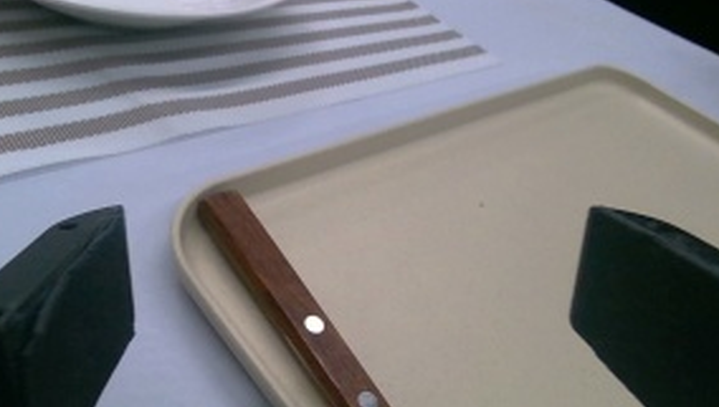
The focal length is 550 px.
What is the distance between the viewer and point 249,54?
306mm

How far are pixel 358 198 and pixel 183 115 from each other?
87 millimetres

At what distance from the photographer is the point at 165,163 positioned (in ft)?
0.71

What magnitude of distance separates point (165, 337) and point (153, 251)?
3.5 centimetres

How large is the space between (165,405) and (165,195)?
0.283 feet

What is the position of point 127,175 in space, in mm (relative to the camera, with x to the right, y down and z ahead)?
(-90, -11, 206)

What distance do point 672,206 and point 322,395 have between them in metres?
0.25

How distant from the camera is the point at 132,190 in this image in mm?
200

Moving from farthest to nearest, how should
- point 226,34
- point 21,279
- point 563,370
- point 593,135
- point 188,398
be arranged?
point 593,135 > point 226,34 > point 563,370 > point 188,398 > point 21,279

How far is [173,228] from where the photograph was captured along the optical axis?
0.566 feet

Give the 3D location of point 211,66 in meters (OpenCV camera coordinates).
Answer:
(-0.078, -0.071, 0.283)

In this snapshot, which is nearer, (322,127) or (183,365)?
(183,365)

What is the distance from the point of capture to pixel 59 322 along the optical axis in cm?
6.7

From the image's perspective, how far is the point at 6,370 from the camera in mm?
58

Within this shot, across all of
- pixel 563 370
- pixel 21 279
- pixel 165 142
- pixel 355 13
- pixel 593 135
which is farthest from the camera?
pixel 355 13

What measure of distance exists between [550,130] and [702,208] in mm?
91

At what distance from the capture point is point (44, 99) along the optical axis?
0.22 metres

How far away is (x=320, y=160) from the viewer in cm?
23.4

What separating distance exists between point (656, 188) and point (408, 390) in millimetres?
226

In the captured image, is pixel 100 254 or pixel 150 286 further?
pixel 150 286

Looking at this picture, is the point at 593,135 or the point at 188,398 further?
the point at 593,135

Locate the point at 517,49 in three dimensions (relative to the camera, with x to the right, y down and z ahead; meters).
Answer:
(0.119, -0.118, 0.442)

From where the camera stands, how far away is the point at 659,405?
8.4cm
